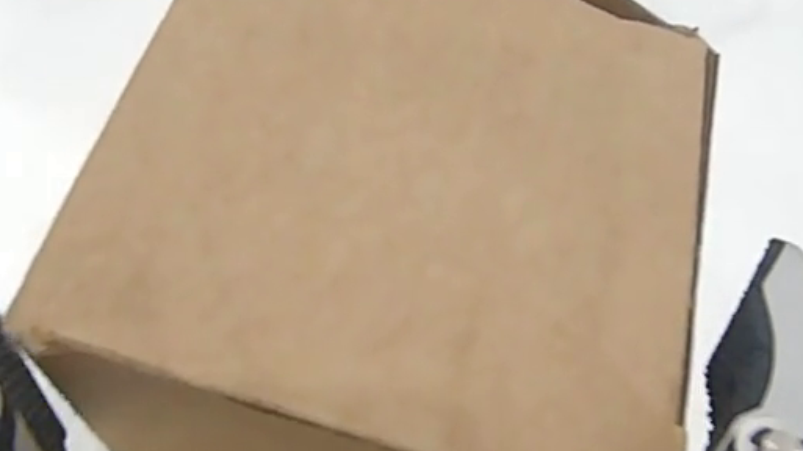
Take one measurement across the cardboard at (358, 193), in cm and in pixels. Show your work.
Physical size ≈ 8.0 cm
Edge pixels: (112, 115), (692, 300)
Apparent size = √((692 - 112)² + (300 - 115)²) = 609 px
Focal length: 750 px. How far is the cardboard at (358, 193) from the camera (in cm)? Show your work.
Distance from the camera = focal length · physical size / apparent size = 750 · 8.0 / 609 = 9.9 cm
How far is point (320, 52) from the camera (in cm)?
10.6
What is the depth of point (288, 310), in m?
0.086
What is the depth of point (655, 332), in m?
0.096
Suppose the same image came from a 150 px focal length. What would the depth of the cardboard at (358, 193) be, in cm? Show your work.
Distance from the camera = focal length · physical size / apparent size = 150 · 8.0 / 609 = 2.0 cm
